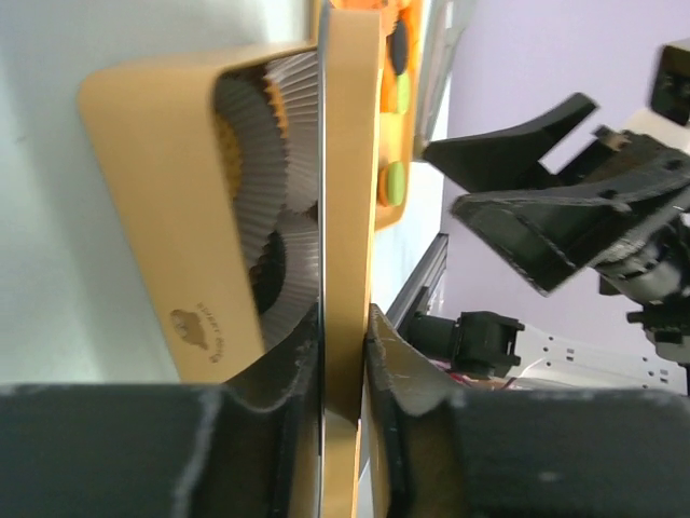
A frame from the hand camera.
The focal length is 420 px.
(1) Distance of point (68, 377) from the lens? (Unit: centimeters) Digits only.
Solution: 14.0
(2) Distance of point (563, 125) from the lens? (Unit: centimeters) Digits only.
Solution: 29.1
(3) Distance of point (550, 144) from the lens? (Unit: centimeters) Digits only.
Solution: 29.8
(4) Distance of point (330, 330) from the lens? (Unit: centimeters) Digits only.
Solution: 10.2
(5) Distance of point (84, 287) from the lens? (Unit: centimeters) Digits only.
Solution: 14.1
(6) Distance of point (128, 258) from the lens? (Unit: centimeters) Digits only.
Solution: 15.5
